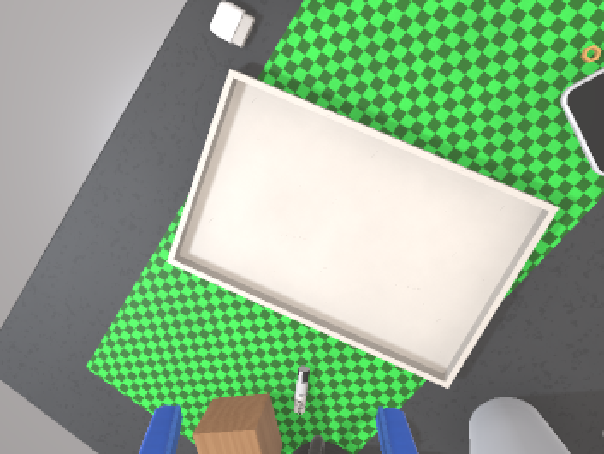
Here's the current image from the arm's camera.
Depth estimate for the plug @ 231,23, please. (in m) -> Its depth is about 0.374 m.
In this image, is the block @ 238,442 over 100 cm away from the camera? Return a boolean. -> false
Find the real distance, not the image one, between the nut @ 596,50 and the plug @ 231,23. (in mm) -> Close to 253 mm.
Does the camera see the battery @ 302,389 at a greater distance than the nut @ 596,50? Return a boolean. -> true
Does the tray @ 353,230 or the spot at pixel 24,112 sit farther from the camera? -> The spot at pixel 24,112 sits farther back.
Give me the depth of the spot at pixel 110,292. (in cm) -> The depth is 45.4 cm.
